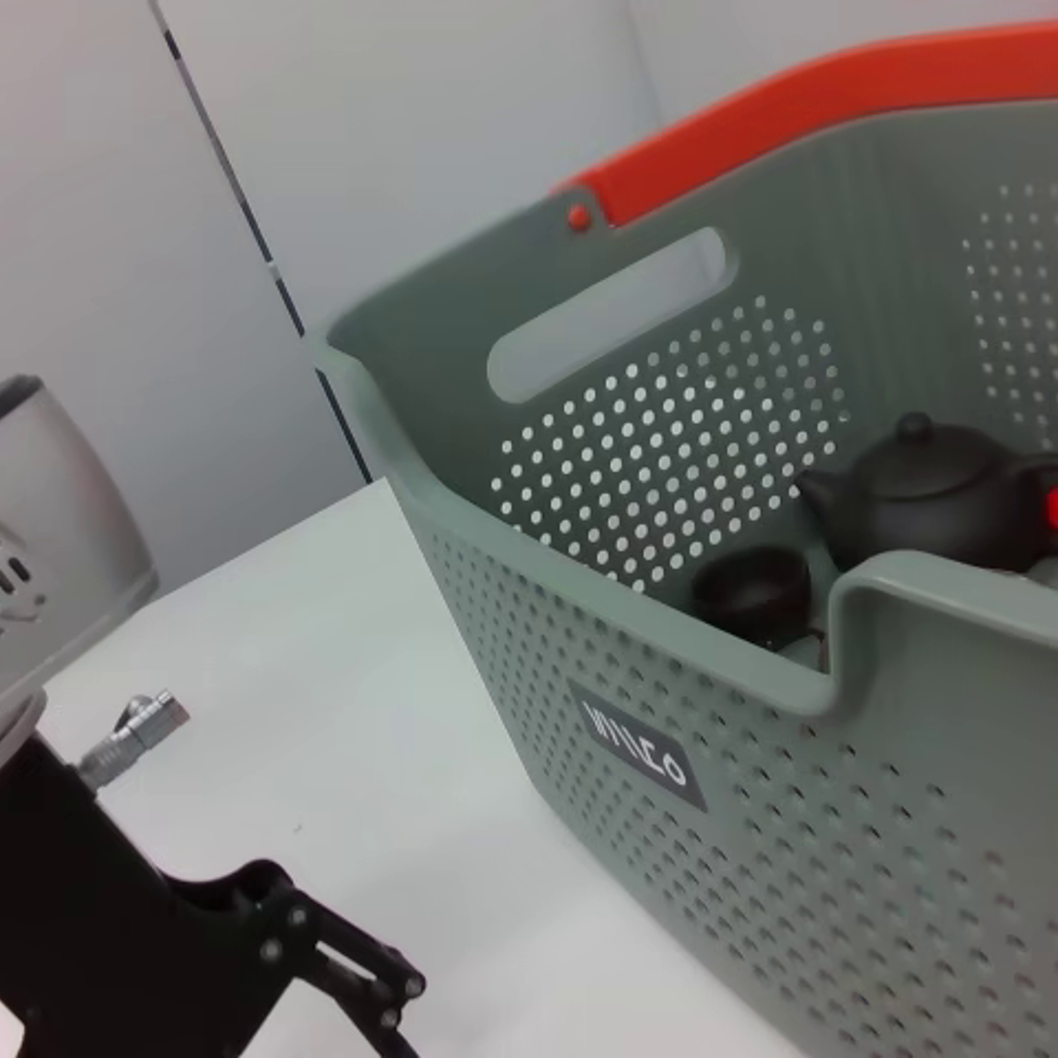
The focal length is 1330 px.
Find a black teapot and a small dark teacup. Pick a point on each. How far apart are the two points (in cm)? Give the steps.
Black teapot: at (915, 497), depth ≈ 49.3 cm
Small dark teacup: at (750, 591), depth ≈ 52.7 cm
Offset in the image plane ≈ 6.5 cm
Depth offset = 52.7 − 49.3 = 3.4 cm
Distance = √(offset in the image plane² + depth offset²) = √(6.5² + 3.4²) = 7.3 cm
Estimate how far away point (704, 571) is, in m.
0.540
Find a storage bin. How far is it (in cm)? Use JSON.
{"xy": [706, 730], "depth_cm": 29.2}
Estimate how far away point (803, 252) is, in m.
0.520
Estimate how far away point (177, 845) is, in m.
0.557
